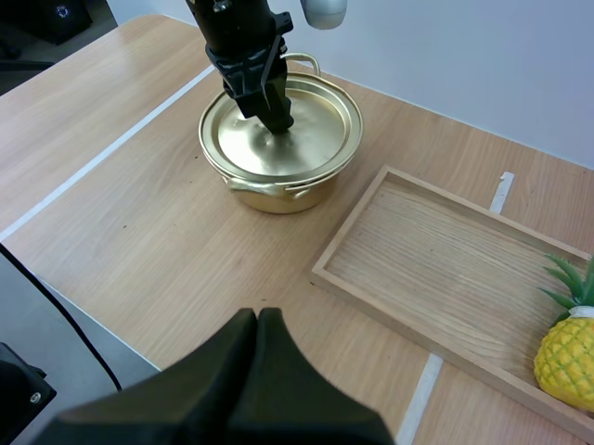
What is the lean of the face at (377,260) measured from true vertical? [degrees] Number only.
90
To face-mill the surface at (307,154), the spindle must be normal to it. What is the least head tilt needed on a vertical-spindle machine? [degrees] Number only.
6
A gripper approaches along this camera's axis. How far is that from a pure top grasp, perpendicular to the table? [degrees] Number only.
34
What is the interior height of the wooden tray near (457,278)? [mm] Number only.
16
